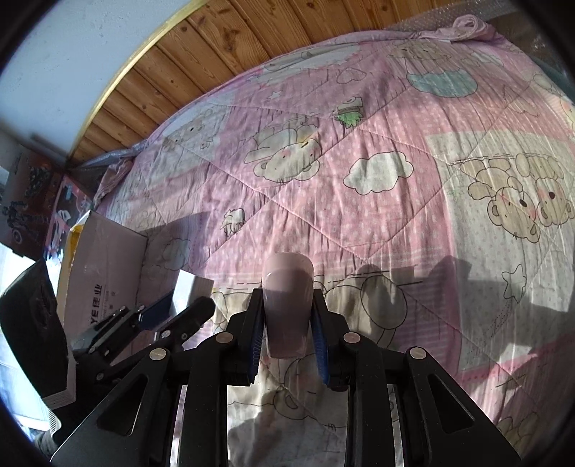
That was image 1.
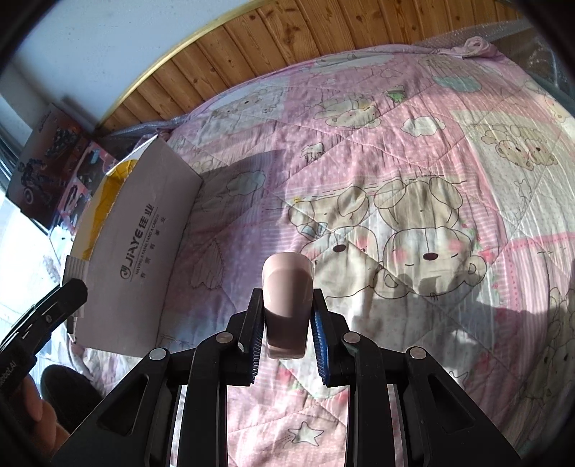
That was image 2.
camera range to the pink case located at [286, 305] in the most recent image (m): 0.099
